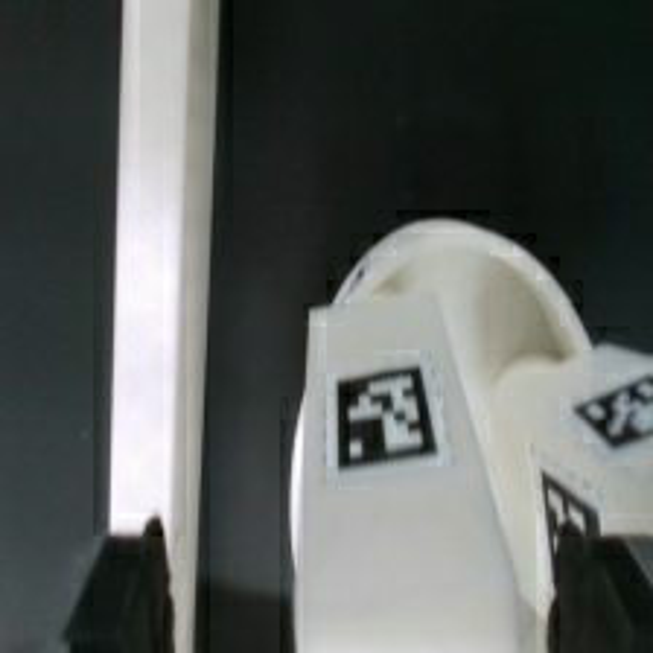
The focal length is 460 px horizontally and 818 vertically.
the spot at (94, 240) z-depth:
17.5cm
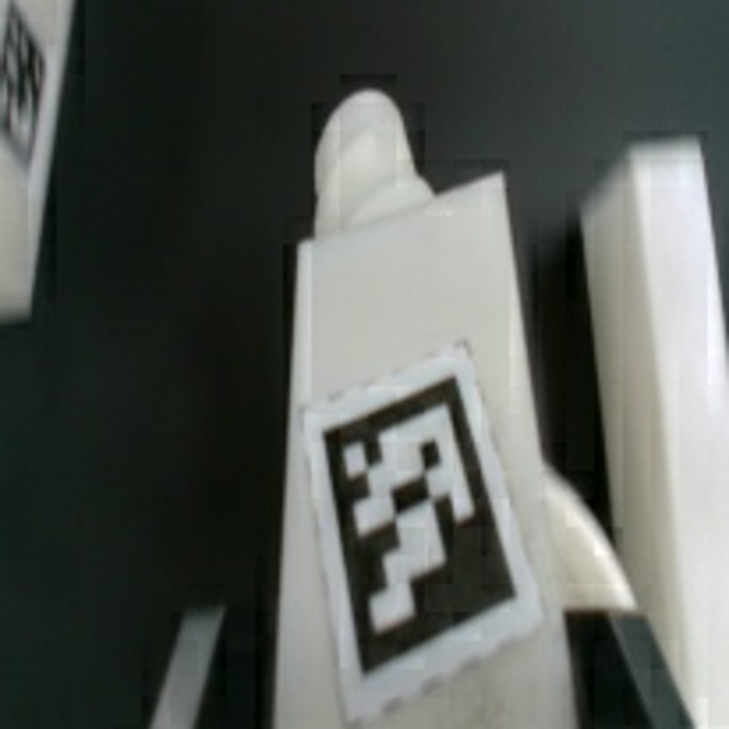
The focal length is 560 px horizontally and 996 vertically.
the spot at (178, 214) z-depth:
16.7cm
